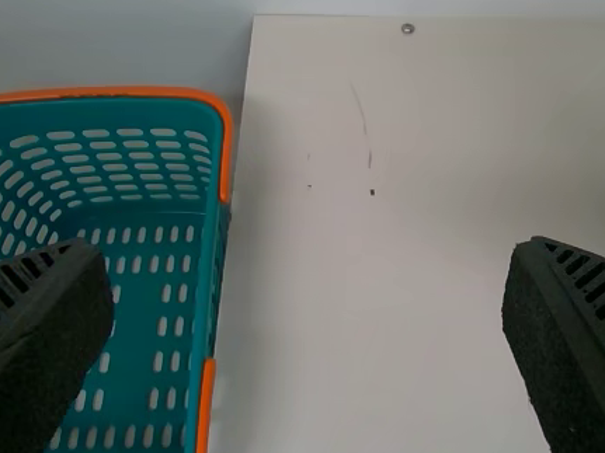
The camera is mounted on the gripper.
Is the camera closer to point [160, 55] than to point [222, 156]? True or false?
False
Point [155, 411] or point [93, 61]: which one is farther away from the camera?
Point [93, 61]
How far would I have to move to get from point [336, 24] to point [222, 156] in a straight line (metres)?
About 0.237 metres
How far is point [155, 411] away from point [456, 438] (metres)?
About 0.277 metres
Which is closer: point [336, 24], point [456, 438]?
Point [456, 438]
